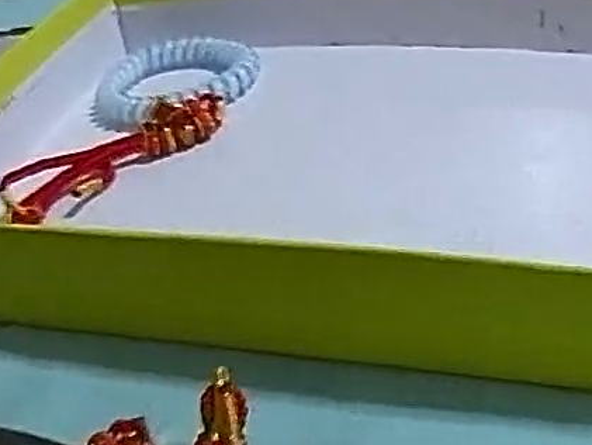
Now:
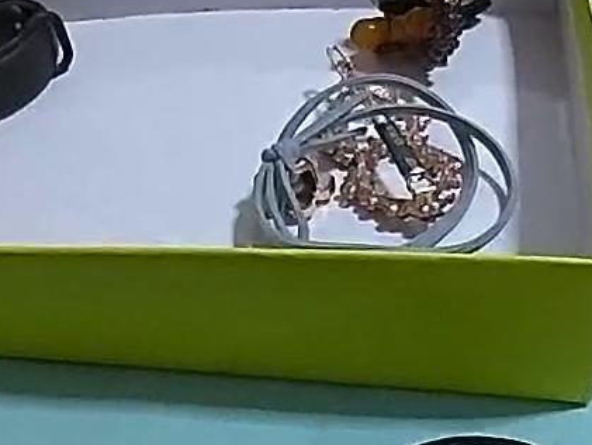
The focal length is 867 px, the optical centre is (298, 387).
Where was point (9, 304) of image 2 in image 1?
[548, 324]
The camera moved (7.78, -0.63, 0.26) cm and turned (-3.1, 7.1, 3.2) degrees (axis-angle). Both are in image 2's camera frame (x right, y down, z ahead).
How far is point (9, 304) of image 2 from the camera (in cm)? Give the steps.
In image 1: (548, 324)
Lens distortion: too large to triangulate
Depth by eye ≈ 15.2 cm
